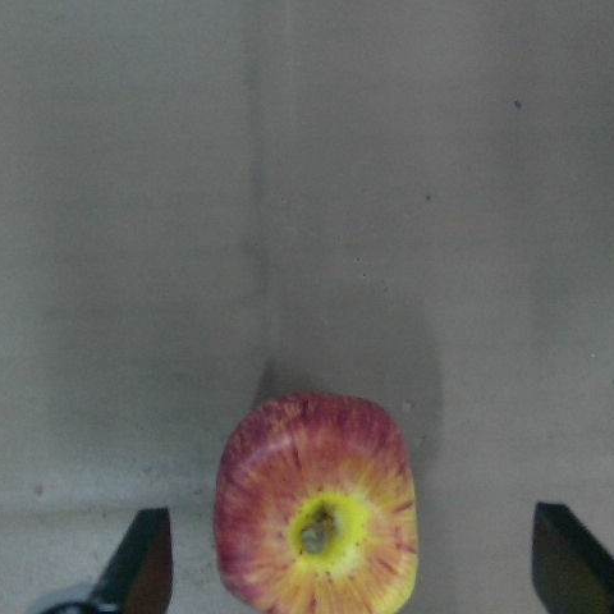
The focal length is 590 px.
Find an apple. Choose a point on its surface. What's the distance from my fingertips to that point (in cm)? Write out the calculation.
Where the fingertips would meet: pixel (349, 525), depth ≈ 16.0 cm
Apple: pixel (315, 505), depth ≈ 16.2 cm
Ahead = object depth − fingertip depth = 16.2 − 16.0 = 0.2 cm
Right of the fingertips ≈ -0.9 cm
Down from the fingertips ≈ -0.4 cm
Total distance = √(ahead² + right² + down²) = √(0.2² + (-0.9)² + (-0.4)²) = 1.0 cm
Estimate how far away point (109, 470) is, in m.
0.212
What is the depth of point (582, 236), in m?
0.220
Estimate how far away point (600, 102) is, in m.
0.218
